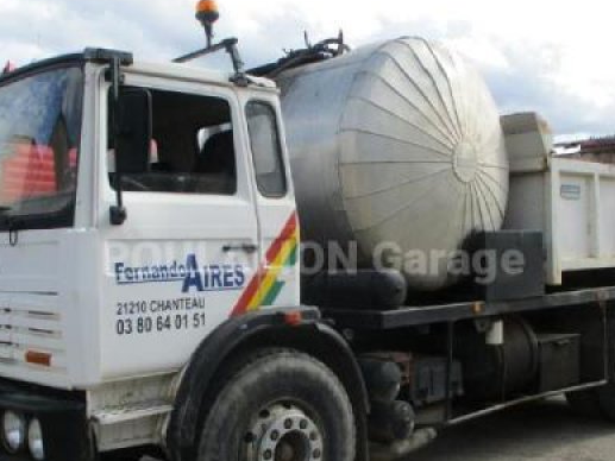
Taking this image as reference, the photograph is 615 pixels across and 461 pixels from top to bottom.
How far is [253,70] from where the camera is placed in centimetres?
605

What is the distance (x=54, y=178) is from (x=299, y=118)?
192 centimetres

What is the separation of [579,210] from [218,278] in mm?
3477

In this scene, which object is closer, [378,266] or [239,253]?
[239,253]

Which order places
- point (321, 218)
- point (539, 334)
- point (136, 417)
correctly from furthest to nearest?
point (539, 334) > point (321, 218) > point (136, 417)

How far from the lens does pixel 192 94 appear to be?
424 cm

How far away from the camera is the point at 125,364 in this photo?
3763 mm

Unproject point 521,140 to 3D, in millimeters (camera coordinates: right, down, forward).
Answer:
(1597, -669, 6085)

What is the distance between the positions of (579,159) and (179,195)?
4150 millimetres

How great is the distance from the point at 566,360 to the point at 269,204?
3383mm

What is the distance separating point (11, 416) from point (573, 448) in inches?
172

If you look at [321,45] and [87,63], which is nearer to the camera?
[87,63]

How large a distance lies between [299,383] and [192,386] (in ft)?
2.20

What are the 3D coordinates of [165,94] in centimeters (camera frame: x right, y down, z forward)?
(-72, -69, 415)

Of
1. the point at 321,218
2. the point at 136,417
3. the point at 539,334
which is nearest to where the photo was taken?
the point at 136,417

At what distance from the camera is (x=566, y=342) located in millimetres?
6550

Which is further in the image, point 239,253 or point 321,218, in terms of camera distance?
point 321,218

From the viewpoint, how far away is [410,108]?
204 inches

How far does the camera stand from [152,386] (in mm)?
3973

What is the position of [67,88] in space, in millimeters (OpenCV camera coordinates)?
(-1147, -678, 3924)

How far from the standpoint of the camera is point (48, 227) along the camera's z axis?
381 cm

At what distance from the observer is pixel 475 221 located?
5.63 metres

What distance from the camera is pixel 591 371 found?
22.4 feet
